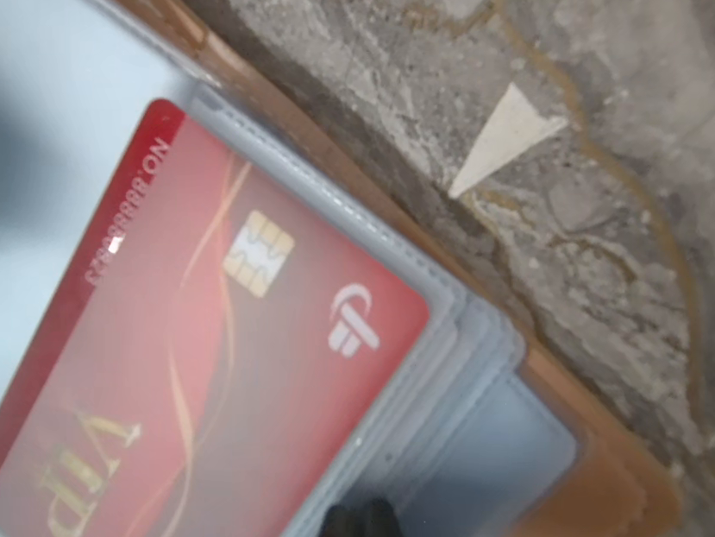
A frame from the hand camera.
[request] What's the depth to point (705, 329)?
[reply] 8.5 centimeters
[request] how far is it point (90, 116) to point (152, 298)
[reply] 3.2 centimeters
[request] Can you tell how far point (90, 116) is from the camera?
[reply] 10.0 centimeters
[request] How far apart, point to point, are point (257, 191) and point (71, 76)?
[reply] 4.1 centimeters
